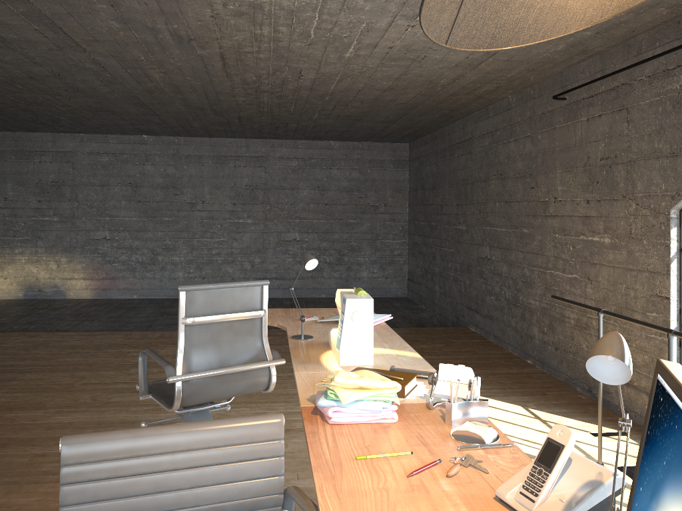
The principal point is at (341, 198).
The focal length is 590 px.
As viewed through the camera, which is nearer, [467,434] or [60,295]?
[467,434]

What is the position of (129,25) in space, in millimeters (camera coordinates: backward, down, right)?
(-3762, -1107, -1353)

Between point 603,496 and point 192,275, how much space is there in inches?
348

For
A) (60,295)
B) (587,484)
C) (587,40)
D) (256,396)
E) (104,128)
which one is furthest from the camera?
(60,295)

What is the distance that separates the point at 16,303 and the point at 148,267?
6.25 feet

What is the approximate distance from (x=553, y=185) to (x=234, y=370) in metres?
3.34

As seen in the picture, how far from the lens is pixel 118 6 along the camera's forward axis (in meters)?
3.42

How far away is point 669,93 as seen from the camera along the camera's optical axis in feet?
11.5

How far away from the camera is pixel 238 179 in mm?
9576

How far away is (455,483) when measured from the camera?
1316 mm

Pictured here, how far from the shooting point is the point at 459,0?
901mm

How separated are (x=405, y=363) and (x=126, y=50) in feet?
10.7

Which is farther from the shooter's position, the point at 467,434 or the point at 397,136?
the point at 397,136

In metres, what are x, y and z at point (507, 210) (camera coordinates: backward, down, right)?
(-5.86, 0.12, 1.66)

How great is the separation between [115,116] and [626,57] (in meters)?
5.97

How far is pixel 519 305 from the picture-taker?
5.53 m

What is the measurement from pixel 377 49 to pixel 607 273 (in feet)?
7.45

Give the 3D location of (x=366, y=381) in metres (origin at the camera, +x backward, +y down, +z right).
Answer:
(-1.71, 0.53, 0.07)

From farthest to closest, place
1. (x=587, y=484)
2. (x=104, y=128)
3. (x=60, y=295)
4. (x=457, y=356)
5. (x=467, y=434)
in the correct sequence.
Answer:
(x=60, y=295) → (x=104, y=128) → (x=457, y=356) → (x=467, y=434) → (x=587, y=484)

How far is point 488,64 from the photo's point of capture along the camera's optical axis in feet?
15.1

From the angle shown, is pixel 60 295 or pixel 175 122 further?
pixel 60 295

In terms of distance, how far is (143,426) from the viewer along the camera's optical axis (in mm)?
2837

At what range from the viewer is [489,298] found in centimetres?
629
